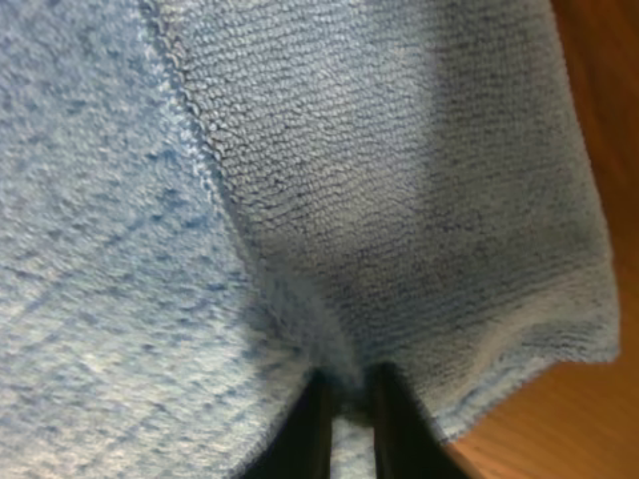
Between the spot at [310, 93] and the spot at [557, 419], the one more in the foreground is the spot at [310, 93].
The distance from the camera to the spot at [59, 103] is 3.3 inches.
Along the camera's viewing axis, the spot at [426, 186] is 4.0 inches out.
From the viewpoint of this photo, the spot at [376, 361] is 4.3 inches away.
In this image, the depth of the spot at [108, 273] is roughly 3.7 inches.
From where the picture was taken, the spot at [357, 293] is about 4.1 inches away.
